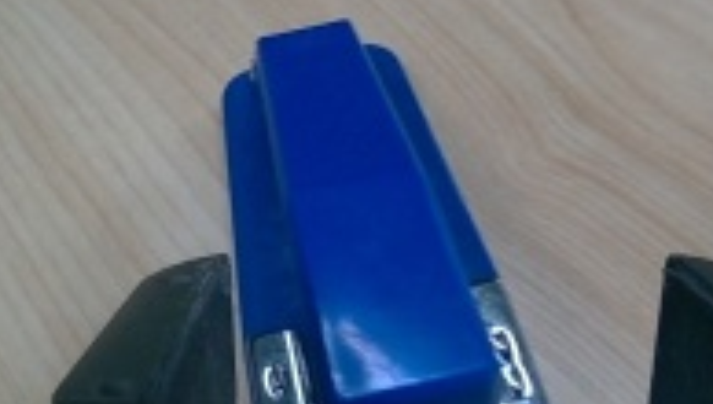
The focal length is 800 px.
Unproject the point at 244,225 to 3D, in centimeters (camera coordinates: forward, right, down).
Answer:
(18.2, -2.5, 0.6)

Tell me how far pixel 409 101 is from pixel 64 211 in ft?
0.30

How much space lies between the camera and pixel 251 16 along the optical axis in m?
0.25

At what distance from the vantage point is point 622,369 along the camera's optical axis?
0.16 metres

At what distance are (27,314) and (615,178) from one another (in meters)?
0.14

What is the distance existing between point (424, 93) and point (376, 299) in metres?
0.12

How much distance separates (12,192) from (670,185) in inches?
6.62

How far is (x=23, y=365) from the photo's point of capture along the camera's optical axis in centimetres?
18.1

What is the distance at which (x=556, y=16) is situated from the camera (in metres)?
0.24

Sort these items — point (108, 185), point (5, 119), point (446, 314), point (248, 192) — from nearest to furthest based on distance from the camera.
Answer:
1. point (446, 314)
2. point (248, 192)
3. point (108, 185)
4. point (5, 119)

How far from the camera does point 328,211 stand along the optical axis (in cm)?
12.7

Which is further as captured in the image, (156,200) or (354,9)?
(354,9)

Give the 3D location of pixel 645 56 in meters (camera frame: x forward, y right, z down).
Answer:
(0.222, 0.080, -0.040)

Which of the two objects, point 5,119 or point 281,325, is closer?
point 281,325

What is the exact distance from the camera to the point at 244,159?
196mm

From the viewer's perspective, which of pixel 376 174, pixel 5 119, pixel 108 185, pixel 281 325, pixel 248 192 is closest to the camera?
pixel 376 174

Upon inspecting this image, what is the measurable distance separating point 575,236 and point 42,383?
12.6cm

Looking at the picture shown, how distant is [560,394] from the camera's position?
162mm

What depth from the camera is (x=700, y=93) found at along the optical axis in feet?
0.69

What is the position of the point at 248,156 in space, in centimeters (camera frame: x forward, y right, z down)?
(19.7, -2.6, -1.1)

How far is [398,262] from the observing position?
0.387 ft

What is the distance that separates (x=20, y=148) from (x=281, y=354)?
0.366 ft

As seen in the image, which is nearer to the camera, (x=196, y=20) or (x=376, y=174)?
(x=376, y=174)
